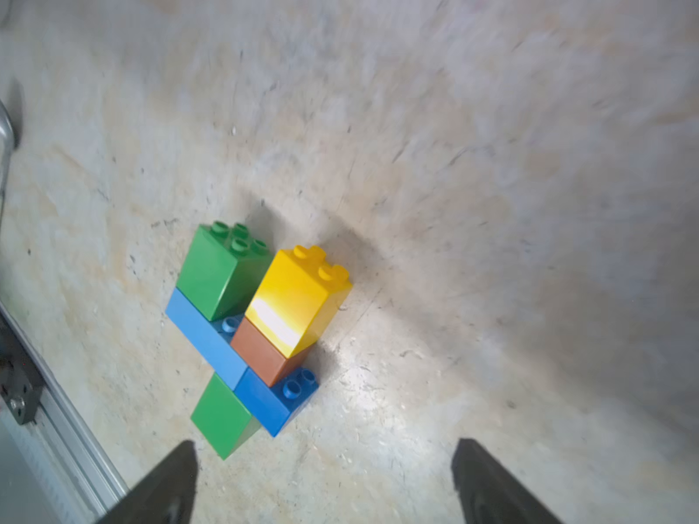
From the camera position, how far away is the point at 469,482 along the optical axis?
86 millimetres

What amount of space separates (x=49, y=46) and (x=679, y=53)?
0.402m

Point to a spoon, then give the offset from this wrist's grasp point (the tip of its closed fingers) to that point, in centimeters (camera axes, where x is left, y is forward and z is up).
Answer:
(2, 132), offset (32.8, 17.5, 17.2)

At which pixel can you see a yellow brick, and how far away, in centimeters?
(297, 299), 11.4 centimeters

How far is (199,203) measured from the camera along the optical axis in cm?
18.0

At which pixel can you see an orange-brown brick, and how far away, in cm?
(265,358), 12.1 cm

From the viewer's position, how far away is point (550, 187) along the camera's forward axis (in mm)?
98

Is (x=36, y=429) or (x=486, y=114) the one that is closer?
(x=486, y=114)

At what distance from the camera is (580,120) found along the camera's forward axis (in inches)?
3.69

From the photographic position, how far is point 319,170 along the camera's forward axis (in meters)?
0.138

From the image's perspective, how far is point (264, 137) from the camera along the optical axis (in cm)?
15.2

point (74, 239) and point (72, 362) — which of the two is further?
point (72, 362)

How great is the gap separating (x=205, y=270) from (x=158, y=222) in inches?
4.02

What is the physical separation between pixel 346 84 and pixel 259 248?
7.7 centimetres

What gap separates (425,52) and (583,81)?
0.050 metres

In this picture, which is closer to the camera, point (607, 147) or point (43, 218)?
point (607, 147)

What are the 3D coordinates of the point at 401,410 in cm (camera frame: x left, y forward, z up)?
(-2.2, 12.7, -6.1)

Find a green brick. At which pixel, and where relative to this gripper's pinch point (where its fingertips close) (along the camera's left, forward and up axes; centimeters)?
[220,267], offset (5.3, 3.6, 5.3)

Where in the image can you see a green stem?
(220, 417)

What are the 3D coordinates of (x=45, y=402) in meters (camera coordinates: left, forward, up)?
(0.330, 0.289, -0.142)

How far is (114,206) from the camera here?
0.743 ft

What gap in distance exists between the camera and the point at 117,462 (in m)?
0.276
